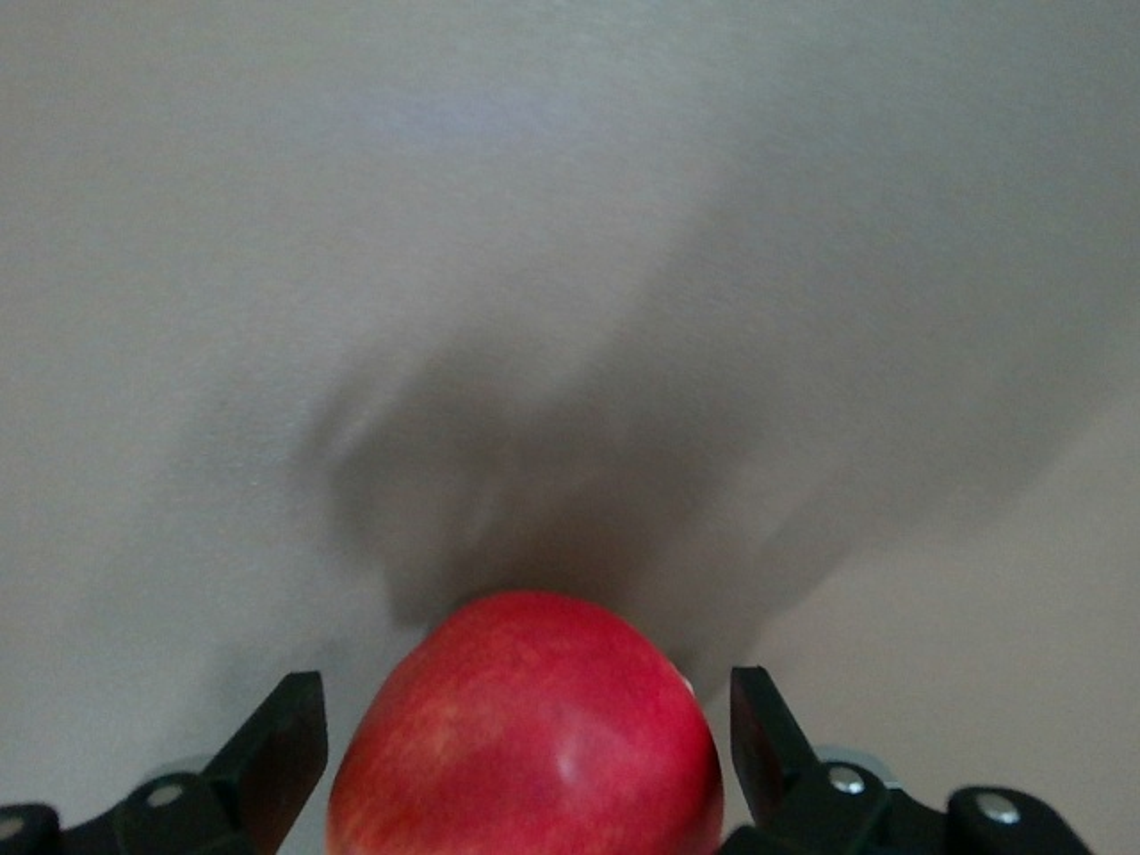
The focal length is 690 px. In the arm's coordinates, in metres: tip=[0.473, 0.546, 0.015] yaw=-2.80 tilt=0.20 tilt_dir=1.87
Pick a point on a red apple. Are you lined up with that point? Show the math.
Red apple: at (524, 738)
Spot straight below the gripper: (531, 653)
Offset right in the picture: about 0.003 m
Offset up in the picture: about 0.026 m (measured in the arm's xy plane; from this camera angle, the point appears below the landing spot)
Picture right, in the arm's axes = (cos(yaw), sin(yaw)) = (cos(-2.80), sin(-2.80)) = (-0.942, -0.335)
Picture up, in the arm's axes = (-sin(yaw), cos(yaw)) = (0.335, -0.942)
Move = offset right * picture right + offset up * picture up = 0.003 * (-0.942, -0.335) + 0.026 * (0.335, -0.942) = (0.006, -0.025) m
Goal = tip + move = (0.473, 0.546) + (0.006, -0.025) = (0.479, 0.521) m
Distance to move = sqrt(0.006^2 + (-0.025)^2) = 0.026 m
Lined up (within 0.02 m)? 0.026 >= 0.02, so no
